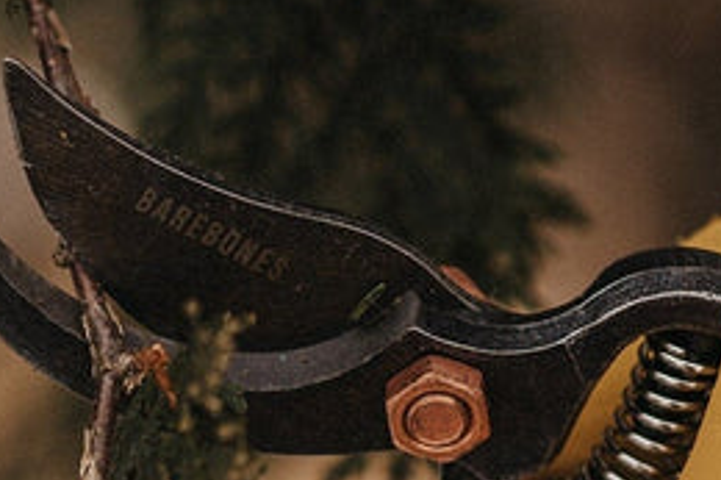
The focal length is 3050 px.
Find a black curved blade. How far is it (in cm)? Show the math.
Position in the image: (203, 234)
Opposite edges: (20, 151), (475, 306)
Span in the image = √((475 − 20)² + (306 − 151)²) = 481 px
True span ≈ 5.6 cm
Distance from the camera = focal length × true span / span in the image = 3050 × 5.6 / 481 = 35.5 cm
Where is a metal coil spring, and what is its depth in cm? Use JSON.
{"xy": [619, 473], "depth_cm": 37.8}
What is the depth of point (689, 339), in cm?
37.2
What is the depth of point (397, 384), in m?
0.367
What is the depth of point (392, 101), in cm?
50.7
